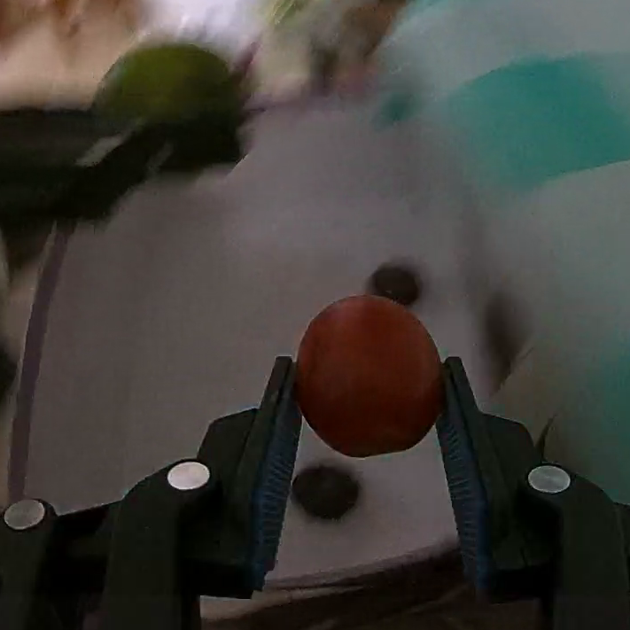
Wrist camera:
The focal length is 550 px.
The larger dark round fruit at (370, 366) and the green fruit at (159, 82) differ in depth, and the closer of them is the larger dark round fruit.
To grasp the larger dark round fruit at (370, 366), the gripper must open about 1.2 inches.
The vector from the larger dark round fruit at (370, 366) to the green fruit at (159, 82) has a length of 7.3 inches.
